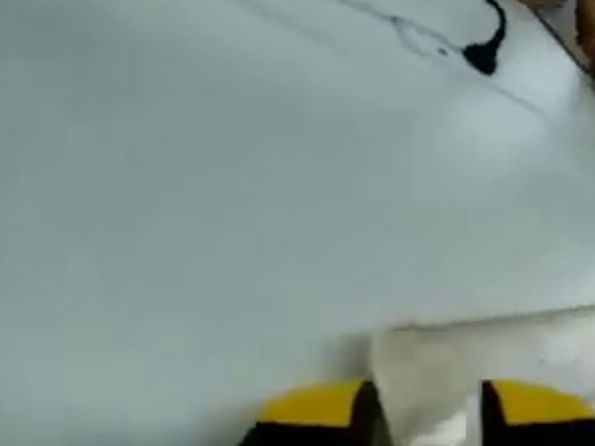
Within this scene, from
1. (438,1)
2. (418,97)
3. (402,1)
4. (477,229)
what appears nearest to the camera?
(477,229)

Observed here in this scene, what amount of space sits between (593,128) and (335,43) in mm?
457

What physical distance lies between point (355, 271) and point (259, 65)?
0.111 m

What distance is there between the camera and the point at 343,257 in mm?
158

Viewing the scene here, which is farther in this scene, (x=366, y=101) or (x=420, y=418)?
(x=366, y=101)

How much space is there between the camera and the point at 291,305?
0.450 feet

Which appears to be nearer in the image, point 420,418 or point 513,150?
point 420,418

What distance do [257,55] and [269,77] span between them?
0.016m

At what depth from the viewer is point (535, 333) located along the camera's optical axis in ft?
0.586

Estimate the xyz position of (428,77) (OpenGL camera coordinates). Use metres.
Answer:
(0.091, 0.105, -0.280)

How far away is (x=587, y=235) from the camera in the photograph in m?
0.269

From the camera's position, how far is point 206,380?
11.2 cm

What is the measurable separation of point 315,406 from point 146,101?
0.125m

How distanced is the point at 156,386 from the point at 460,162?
20.5 centimetres

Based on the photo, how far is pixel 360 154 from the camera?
196 millimetres

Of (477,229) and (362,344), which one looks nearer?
(362,344)

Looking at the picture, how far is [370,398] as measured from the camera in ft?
0.354

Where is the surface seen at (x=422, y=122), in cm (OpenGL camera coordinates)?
(7.4, 6.1, -24.1)

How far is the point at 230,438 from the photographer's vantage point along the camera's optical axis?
0.105 meters

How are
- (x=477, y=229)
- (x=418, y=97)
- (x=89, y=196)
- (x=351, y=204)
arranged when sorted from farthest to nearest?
(x=418, y=97)
(x=477, y=229)
(x=351, y=204)
(x=89, y=196)

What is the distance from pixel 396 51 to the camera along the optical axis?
279mm

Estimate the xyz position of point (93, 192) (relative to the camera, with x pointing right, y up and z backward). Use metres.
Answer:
(-0.068, 0.008, -0.126)

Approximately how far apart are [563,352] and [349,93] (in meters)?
0.182
